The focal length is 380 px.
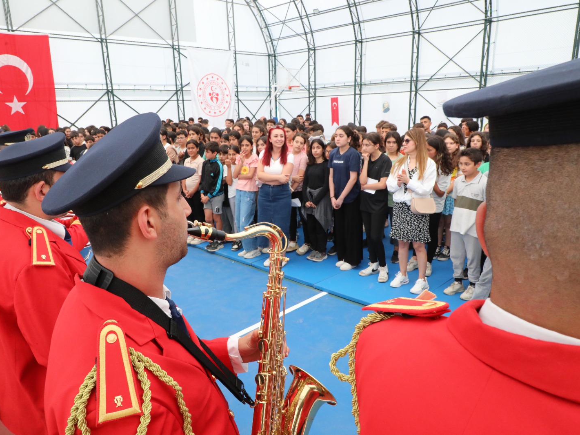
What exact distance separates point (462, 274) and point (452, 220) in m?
0.75

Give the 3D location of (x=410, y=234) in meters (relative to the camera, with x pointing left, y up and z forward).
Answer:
(-1.47, -0.21, 4.65)

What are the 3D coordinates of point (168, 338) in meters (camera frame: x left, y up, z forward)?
(0.39, -0.39, 1.20)

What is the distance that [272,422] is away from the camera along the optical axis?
179cm

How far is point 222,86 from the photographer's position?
14.7 m

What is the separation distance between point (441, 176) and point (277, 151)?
233cm

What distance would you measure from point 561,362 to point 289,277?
4878 millimetres

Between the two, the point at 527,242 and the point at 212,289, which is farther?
the point at 212,289

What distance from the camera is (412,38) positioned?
49.3 feet

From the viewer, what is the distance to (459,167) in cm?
467

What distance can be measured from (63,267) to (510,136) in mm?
1938

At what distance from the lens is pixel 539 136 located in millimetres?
698

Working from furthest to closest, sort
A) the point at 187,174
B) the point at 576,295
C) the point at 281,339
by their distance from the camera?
the point at 281,339 > the point at 187,174 > the point at 576,295

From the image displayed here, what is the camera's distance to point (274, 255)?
2.28 m

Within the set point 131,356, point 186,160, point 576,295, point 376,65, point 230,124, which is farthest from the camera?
point 376,65

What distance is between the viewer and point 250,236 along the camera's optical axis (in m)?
2.17

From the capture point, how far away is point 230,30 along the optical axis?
1883 centimetres

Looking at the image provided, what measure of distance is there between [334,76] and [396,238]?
15420 millimetres

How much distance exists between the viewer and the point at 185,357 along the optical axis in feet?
3.94

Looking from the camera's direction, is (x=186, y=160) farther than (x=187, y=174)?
Yes

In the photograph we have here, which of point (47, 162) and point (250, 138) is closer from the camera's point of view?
point (47, 162)

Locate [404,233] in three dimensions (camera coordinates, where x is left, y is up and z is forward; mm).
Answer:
(-1412, -199, 4688)

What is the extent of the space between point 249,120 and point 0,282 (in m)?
10.6
